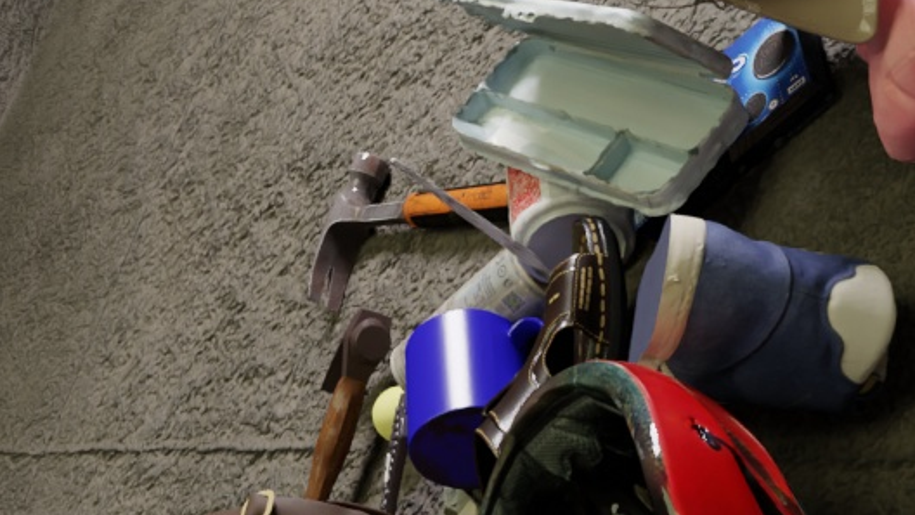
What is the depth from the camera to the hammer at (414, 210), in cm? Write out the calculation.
Edge pixels: (307, 297), (505, 186)
Real span across the view ≈ 17.5 cm
Span in pixels = sqrt((505 - 307)^2 + (297 - 186)^2) = 227 px
Focal length ≈ 1590 px
Depth = focal length * real span / span in pixels = 1590 * 17.5 / 227 = 122.6 cm
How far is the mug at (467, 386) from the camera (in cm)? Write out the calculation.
Edge pixels: (485, 310), (422, 476)
Real span across the view ≈ 11.2 cm
Span in pixels = sqrt((485 - 422)^2 + (476 - 310)^2) = 178 px
Depth = focal length * real span / span in pixels = 1590 * 11.2 / 178 = 100.0 cm
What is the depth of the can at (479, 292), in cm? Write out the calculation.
Edge pixels: (394, 383), (525, 271)
Real span across the view ≈ 11.6 cm
Span in pixels = sqrt((525 - 394)^2 + (383 - 271)^2) = 172 px
Depth = focal length * real span / span in pixels = 1590 * 11.6 / 172 = 107.2 cm
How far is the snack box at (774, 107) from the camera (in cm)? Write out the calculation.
Edge pixels: (682, 207), (833, 72)
Real span across the view ≈ 12.2 cm
Span in pixels = sqrt((833 - 682)^2 + (207 - 72)^2) = 203 px
Depth = focal length * real span / span in pixels = 1590 * 12.2 / 203 = 95.6 cm
